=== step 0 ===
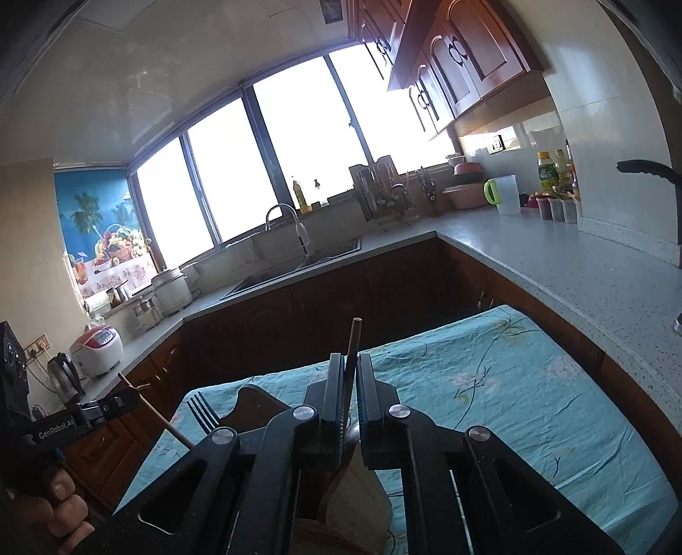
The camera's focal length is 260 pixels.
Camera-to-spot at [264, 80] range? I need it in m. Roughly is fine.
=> 1.5 m
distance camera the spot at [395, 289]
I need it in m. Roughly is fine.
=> 1.2 m
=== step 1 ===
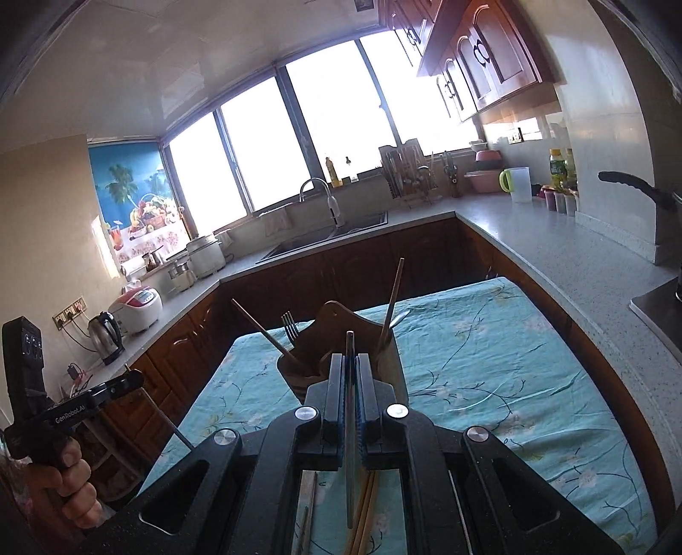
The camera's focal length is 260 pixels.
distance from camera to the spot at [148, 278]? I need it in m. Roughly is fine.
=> 1.5 m
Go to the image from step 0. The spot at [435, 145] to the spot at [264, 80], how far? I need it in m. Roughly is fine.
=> 1.4 m
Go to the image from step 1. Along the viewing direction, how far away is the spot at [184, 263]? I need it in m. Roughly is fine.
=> 1.7 m
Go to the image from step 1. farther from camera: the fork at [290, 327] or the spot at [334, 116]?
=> the spot at [334, 116]
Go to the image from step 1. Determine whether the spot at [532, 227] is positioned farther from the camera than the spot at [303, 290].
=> no
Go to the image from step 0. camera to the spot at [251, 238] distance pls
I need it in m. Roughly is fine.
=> 1.7 m
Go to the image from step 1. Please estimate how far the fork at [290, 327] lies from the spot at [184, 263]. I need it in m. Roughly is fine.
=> 1.8 m
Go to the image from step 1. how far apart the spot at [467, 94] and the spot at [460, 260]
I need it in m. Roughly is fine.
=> 0.9 m
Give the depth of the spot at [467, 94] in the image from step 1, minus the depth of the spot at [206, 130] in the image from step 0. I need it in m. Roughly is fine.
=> -0.7 m
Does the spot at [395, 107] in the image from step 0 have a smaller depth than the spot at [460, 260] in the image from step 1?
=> no
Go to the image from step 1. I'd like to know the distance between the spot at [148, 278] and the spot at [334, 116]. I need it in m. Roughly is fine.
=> 1.8 m
